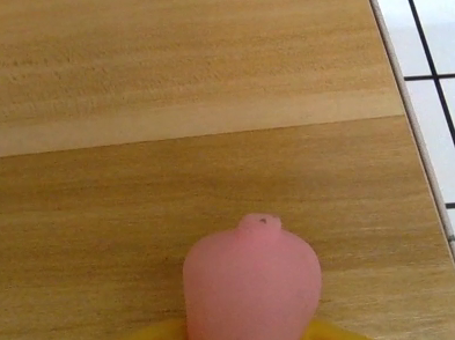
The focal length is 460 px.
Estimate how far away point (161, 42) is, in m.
0.145
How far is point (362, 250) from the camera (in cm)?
11.3
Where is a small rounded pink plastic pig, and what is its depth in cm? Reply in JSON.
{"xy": [252, 275], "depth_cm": 7.9}
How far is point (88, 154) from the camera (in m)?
0.128
